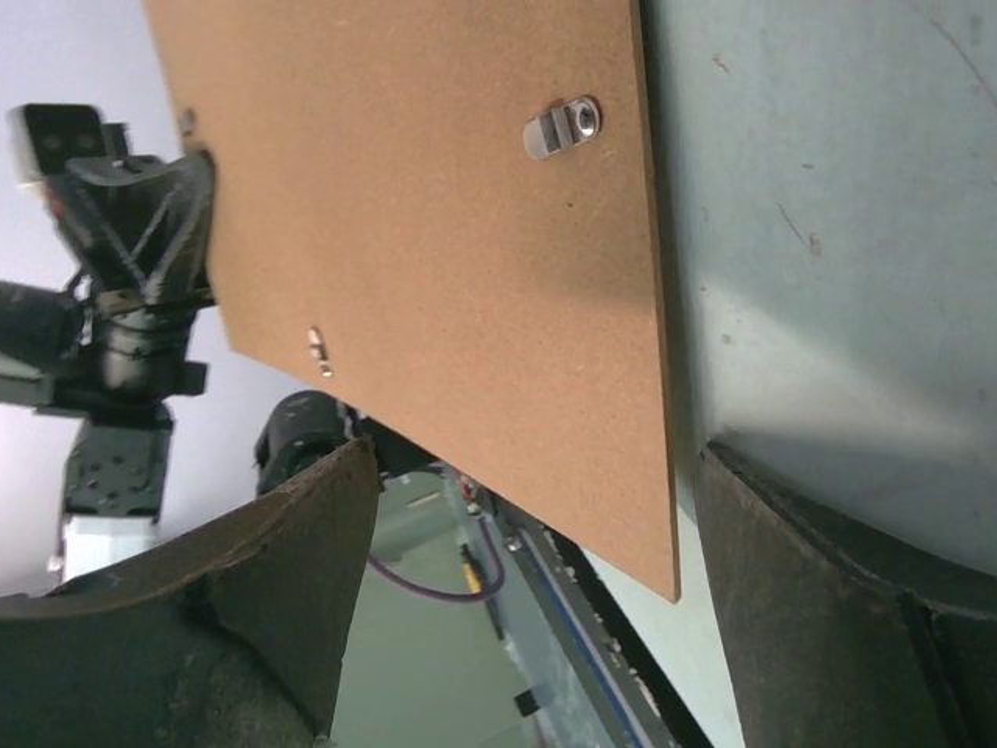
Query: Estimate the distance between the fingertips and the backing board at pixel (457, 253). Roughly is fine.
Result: Estimated at 6 cm.
